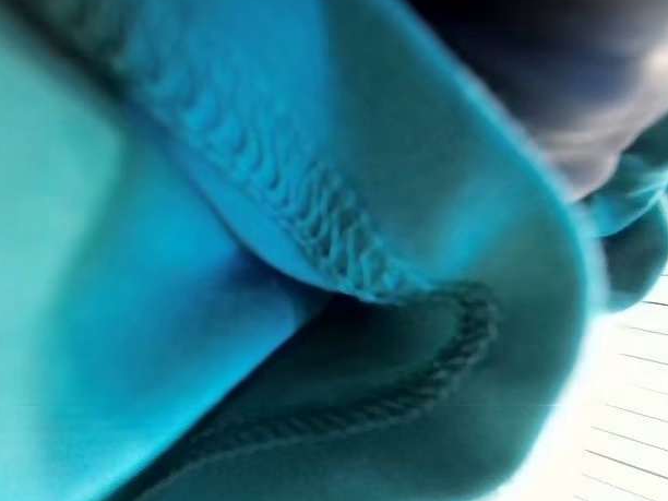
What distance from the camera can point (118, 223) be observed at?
6.1 cm

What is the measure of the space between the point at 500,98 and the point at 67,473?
0.331 ft

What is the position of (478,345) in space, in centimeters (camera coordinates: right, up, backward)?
(3.0, -2.0, -7.0)

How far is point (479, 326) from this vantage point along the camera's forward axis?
70 mm

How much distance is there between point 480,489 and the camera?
0.061m

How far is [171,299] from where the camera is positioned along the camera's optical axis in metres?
0.068

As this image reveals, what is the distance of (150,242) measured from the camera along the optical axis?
65 millimetres

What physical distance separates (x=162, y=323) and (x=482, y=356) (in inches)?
2.59

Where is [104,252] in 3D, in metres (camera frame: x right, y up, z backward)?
(-0.041, 0.000, -0.061)

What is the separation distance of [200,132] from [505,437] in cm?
8.1

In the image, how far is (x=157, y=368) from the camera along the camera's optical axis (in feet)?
0.213

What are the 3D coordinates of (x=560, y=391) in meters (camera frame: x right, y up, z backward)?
(0.045, -0.028, -0.066)

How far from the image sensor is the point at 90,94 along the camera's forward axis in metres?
0.056

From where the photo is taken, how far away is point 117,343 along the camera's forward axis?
62mm

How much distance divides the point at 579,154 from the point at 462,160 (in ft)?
0.105

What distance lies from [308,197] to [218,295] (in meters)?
0.030

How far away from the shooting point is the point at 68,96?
0.053 m
